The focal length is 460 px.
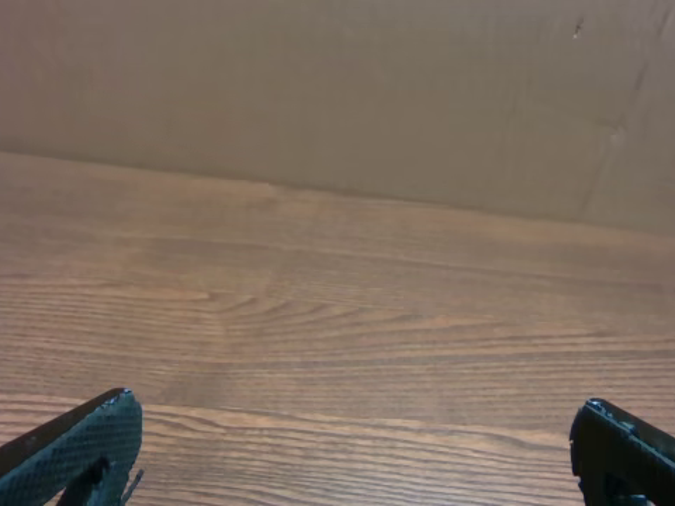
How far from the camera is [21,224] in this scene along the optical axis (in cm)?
46.1

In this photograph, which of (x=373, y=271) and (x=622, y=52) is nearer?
(x=373, y=271)

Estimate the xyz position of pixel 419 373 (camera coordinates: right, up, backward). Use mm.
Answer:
(63, -92, -346)

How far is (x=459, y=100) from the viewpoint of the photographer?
556mm

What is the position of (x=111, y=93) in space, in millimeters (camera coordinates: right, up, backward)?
(-274, 194, -568)

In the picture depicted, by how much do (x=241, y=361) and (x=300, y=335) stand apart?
0.053 m

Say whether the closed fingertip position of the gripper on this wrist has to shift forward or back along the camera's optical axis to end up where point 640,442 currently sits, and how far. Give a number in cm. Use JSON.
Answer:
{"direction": "back", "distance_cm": 2.4}

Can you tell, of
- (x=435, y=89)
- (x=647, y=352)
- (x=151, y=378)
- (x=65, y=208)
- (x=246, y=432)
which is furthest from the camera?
(x=435, y=89)

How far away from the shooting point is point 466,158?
59.5 cm

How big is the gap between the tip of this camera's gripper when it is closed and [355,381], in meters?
0.244

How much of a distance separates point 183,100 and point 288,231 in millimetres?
218

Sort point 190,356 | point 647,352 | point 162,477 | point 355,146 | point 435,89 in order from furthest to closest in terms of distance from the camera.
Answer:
point 355,146 → point 435,89 → point 647,352 → point 190,356 → point 162,477

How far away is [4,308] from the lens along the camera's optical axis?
1.168 ft

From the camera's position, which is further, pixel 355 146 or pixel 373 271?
pixel 355 146

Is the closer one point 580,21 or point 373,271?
point 373,271

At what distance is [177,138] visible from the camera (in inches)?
23.46

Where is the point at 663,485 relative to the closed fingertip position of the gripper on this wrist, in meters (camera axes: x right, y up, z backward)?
(0.045, -0.001, 0.029)

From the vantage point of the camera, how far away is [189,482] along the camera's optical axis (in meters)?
0.253

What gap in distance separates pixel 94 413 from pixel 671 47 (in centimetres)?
67.4

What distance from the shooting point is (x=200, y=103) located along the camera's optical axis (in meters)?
0.570

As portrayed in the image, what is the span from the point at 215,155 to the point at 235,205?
98mm

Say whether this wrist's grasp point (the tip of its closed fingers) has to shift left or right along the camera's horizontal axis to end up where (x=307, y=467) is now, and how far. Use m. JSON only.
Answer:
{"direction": "left", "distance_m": 0.022}

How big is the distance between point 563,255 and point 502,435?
0.316 meters

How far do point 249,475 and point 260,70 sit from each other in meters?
0.448

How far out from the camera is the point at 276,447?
27.8 cm

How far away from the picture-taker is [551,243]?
0.567m

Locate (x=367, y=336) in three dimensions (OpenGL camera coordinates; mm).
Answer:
(25, -69, -375)
